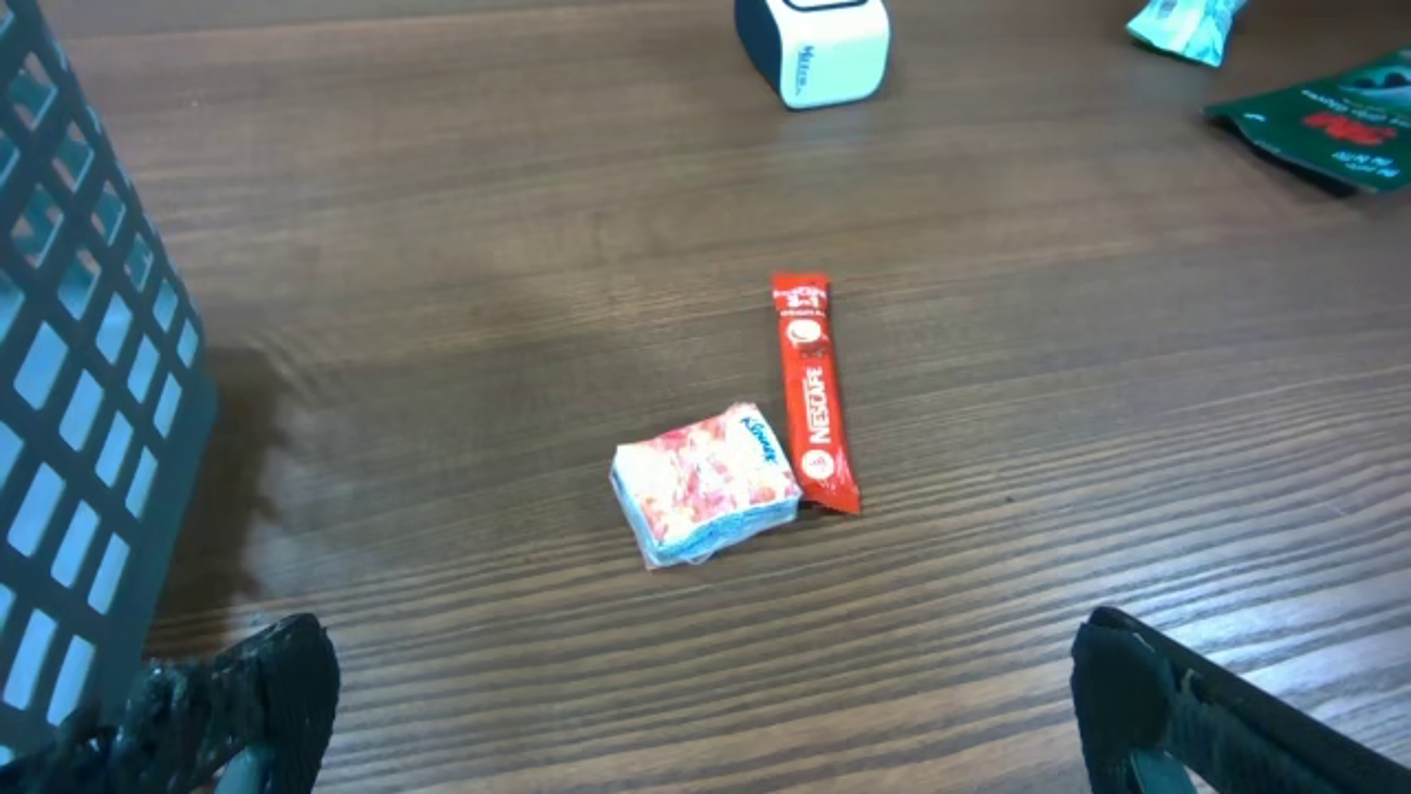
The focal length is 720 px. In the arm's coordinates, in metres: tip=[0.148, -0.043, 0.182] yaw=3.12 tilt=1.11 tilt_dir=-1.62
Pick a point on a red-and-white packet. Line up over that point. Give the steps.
Red-and-white packet: pixel (801, 287)
Going straight down, the gripper lands: below the image
Offset right in the image ~ 0.063 m
Offset up in the image ~ 0.265 m
Image right, in the arm's axes = (cos(yaw), sin(yaw)) = (cos(3.12), sin(3.12)) = (-1.000, 0.022)
Image up, in the arm's axes = (-sin(yaw), cos(yaw)) = (-0.022, -1.000)
Move = offset right * image right + offset up * image up = 0.063 * (-1.000, 0.022) + 0.265 * (-0.022, -1.000) = (-0.069, -0.264) m
Target = tip + move = (0.148, -0.043) + (-0.069, -0.264) = (0.079, -0.307) m
Length of the move = sqrt((-0.069)**2 + (-0.264)**2) = 0.273 m
Lined up before moving (within 0.02 m)? 0.273 >= 0.02, so no
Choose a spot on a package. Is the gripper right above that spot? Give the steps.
Package: pixel (702, 481)
Going straight down, the gripper lands: below the image
Offset right in the image ~ 0.008 m
Offset up in the image ~ 0.125 m
Image right, in the arm's axes = (cos(yaw), sin(yaw)) = (cos(3.12), sin(3.12)) = (-1.000, 0.022)
Image up, in the arm's axes = (-sin(yaw), cos(yaw)) = (-0.022, -1.000)
Move = offset right * image right + offset up * image up = 0.008 * (-1.000, 0.022) + 0.125 * (-0.022, -1.000) = (-0.011, -0.125) m
Target = tip + move = (0.148, -0.043) + (-0.011, -0.125) = (0.137, -0.168) m
Length of the move = sqrt((-0.011)**2 + (-0.125)**2) = 0.125 m
Lined up (within 0.02 m)? 0.125 >= 0.02, so no
